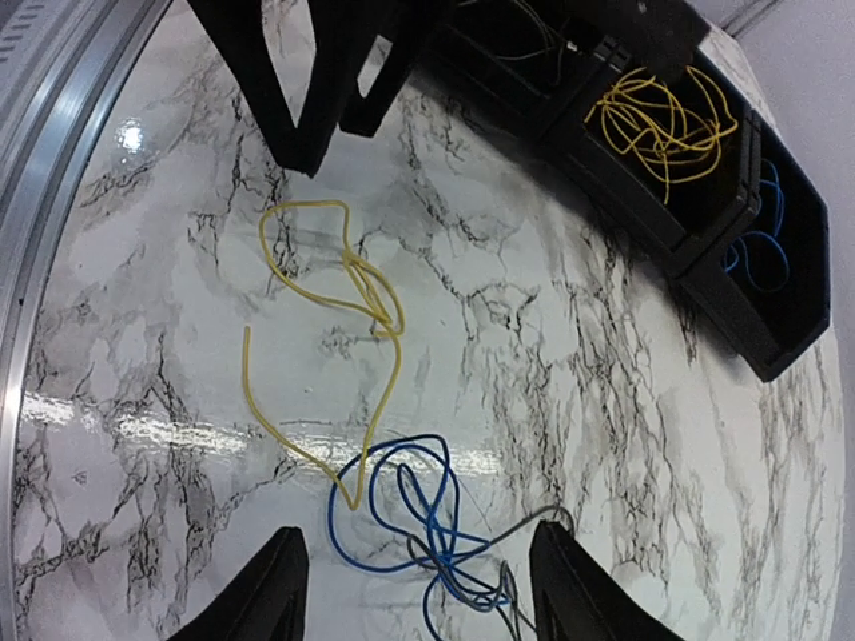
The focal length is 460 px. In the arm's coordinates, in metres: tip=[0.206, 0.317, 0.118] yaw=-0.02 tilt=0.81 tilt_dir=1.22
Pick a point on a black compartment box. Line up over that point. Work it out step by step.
Black compartment box: at (776, 326)
Going straight down, the gripper lands at: (342, 503)
Offset right in the image ≈ 0.309 m
Offset up in the image ≈ 0.093 m
Image right, in the arm's axes = (cos(yaw), sin(yaw)) = (cos(-0.02), sin(-0.02)) = (1.000, -0.020)
Image up, in the arm's axes = (-sin(yaw), cos(yaw)) = (0.020, 1.000)
Move = offset right · image right + offset up · image up = 0.309 · (1.000, -0.020) + 0.093 · (0.020, 1.000) = (0.311, 0.087) m
New position = tip + move = (0.206, 0.317) + (0.311, 0.087) = (0.517, 0.404) m
Distance to move = √(0.311² + 0.087²) = 0.323 m
Already lined up (within 0.02 m)? 0.323 ≥ 0.02, so no
